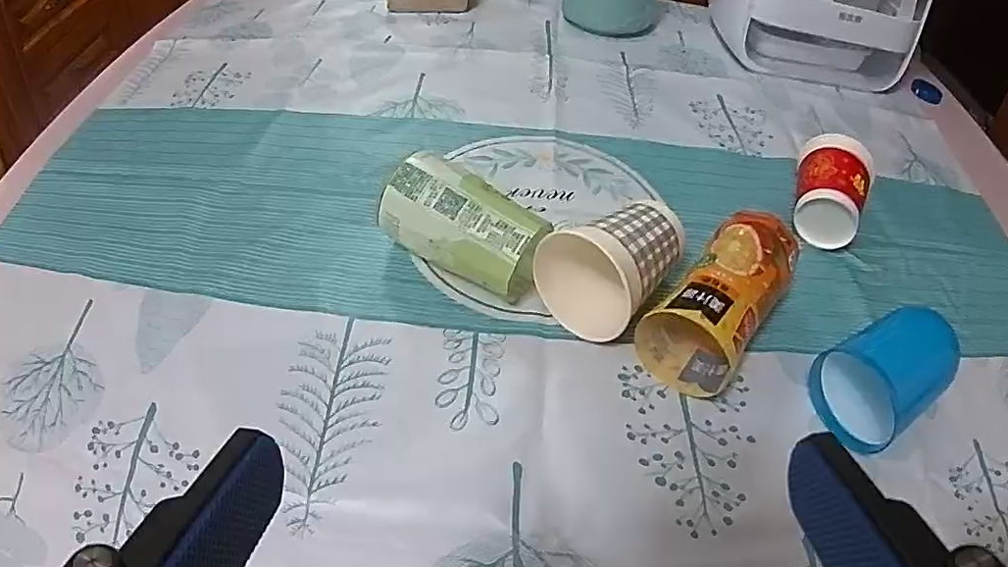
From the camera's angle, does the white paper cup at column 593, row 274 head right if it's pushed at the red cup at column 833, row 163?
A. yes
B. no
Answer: A
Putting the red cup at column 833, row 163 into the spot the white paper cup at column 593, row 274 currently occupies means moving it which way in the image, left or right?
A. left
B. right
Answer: A
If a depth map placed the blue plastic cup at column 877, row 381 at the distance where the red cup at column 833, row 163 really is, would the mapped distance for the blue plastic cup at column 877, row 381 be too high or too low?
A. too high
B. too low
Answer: A
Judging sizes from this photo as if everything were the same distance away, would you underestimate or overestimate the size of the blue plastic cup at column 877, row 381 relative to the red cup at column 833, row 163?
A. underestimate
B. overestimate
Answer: B
